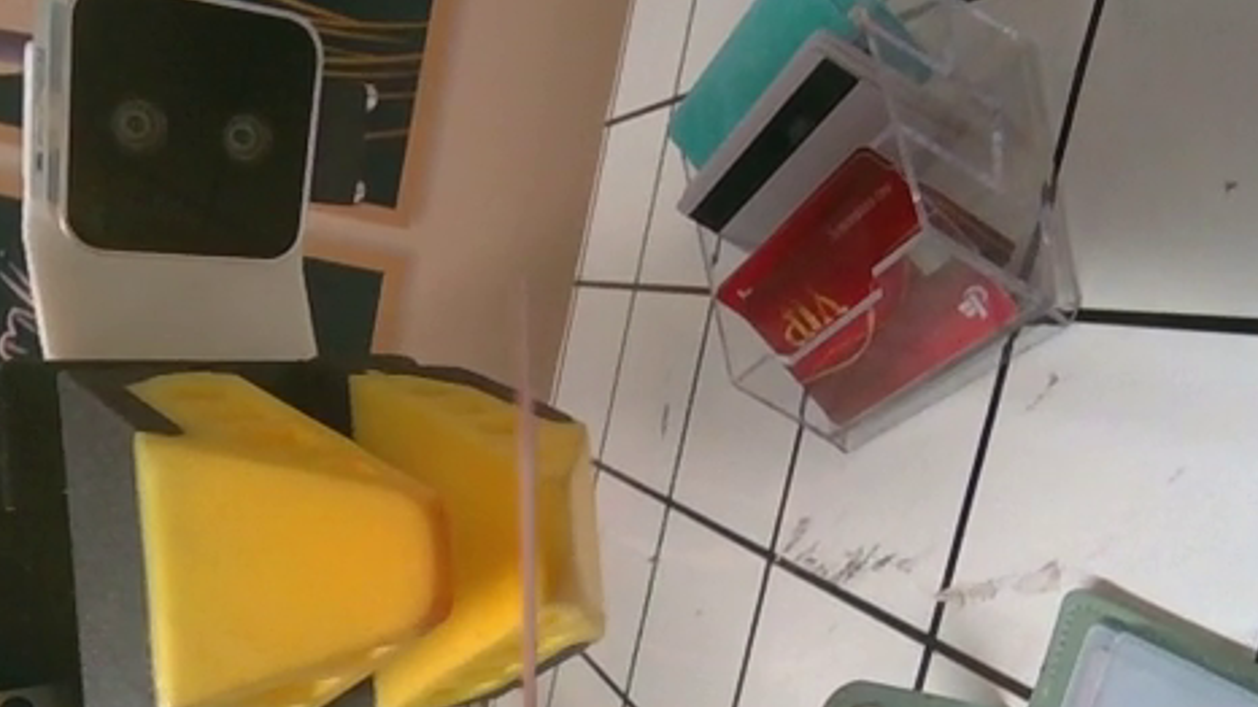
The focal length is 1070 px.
Query: Can you estimate how wide the red card @ (857,325) actually is?
A: 11.8 centimetres
B: 6.3 centimetres
Result: B
Query: What's the camera depth reading for the holder @ (965,265)?
A: 28.8 centimetres
B: 16.9 centimetres
Result: A
